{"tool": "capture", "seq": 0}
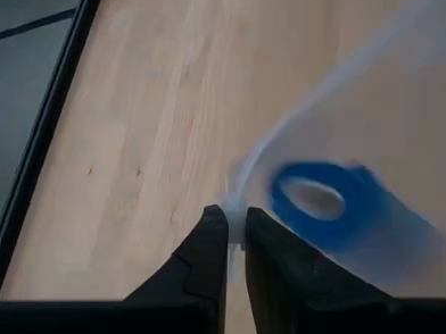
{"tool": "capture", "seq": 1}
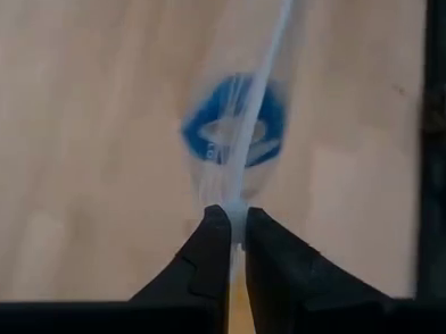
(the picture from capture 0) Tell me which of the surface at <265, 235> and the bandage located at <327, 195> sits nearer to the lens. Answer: the surface at <265, 235>
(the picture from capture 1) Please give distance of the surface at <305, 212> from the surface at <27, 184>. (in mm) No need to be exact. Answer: 326 millimeters
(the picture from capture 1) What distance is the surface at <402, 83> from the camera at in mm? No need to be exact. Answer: 478 millimeters
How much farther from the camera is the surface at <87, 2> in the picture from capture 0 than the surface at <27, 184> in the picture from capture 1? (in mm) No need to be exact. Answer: 79 millimeters
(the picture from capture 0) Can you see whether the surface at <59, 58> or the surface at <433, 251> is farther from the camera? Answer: the surface at <59, 58>
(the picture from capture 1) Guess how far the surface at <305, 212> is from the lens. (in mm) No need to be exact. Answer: 429 millimeters
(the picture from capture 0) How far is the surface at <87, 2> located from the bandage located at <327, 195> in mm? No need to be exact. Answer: 436 millimeters
